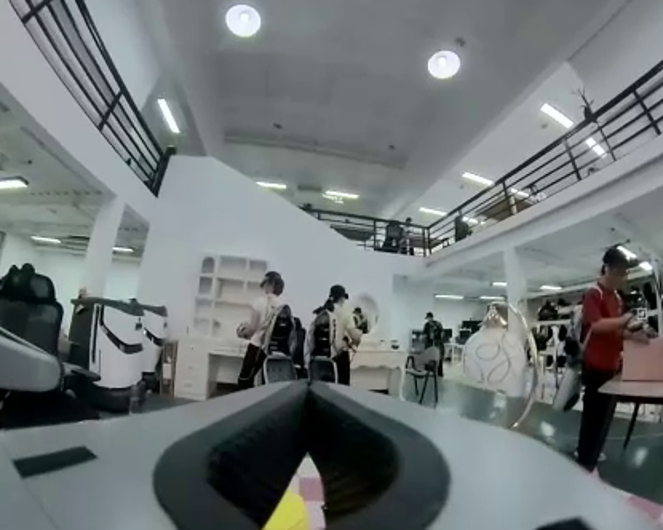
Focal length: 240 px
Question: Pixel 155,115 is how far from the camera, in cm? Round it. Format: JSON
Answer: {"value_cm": 435}

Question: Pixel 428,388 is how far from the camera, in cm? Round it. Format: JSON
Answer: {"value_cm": 366}

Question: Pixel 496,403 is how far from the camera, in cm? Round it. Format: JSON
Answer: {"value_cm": 293}

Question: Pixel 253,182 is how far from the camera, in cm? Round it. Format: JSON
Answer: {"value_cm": 370}

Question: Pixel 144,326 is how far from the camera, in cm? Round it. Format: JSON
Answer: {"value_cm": 227}

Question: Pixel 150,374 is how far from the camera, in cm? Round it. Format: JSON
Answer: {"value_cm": 227}

